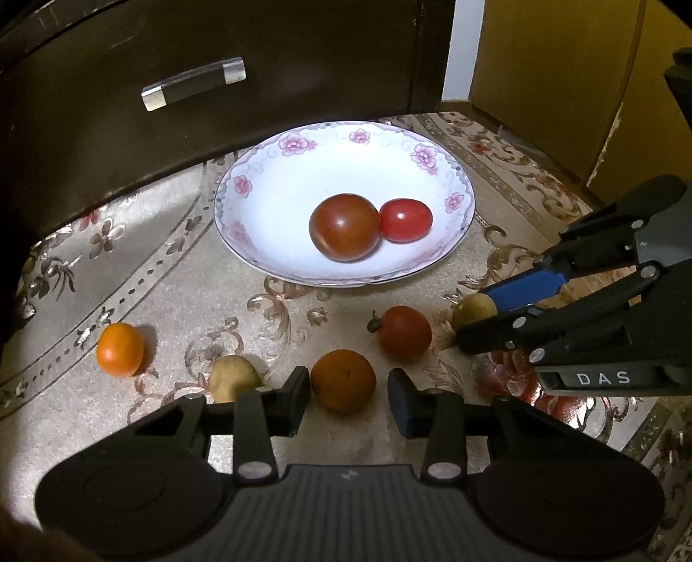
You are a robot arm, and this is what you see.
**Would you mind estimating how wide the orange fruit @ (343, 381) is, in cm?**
Maybe 3 cm.

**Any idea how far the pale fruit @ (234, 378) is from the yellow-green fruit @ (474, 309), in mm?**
About 129 mm.

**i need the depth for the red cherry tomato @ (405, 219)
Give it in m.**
Roughly 0.19 m.

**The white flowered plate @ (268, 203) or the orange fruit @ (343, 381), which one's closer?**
the orange fruit

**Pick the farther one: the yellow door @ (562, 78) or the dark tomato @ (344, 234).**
The yellow door lies farther out.

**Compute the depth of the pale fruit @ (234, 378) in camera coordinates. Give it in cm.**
About 15 cm.

